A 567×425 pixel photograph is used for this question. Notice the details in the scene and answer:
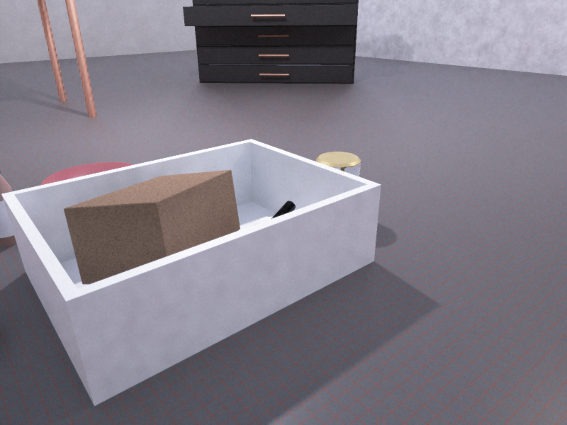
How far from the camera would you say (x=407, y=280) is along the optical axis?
58.9 cm

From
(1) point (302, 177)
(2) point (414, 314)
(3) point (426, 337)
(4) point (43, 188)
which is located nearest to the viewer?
(3) point (426, 337)

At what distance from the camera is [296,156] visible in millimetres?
697

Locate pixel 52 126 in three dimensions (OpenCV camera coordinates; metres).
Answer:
(-0.746, -0.277, 1.398)

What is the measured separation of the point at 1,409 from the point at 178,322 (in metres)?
0.176

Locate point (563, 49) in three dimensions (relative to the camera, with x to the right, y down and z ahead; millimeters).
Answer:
(1475, -858, 2288)

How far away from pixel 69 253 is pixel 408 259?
0.498 meters

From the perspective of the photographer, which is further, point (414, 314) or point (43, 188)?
point (43, 188)

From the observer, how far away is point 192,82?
221.7 centimetres

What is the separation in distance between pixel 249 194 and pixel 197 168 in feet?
0.416

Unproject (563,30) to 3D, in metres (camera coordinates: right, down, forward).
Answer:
(1.462, -0.952, 2.262)

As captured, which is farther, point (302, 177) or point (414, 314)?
point (302, 177)

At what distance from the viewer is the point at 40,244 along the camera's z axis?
0.442 m

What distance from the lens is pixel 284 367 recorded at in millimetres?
448

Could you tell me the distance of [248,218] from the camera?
2.497ft

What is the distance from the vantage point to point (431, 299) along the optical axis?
1.805ft

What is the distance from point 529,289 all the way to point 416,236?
7.15 inches

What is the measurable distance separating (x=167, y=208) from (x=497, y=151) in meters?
0.941

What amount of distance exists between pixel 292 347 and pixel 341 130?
3.094 ft

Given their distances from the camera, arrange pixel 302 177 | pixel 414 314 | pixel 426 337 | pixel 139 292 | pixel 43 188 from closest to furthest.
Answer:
pixel 139 292, pixel 426 337, pixel 414 314, pixel 43 188, pixel 302 177

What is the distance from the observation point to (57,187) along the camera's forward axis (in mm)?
596

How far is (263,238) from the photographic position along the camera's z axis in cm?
47.5
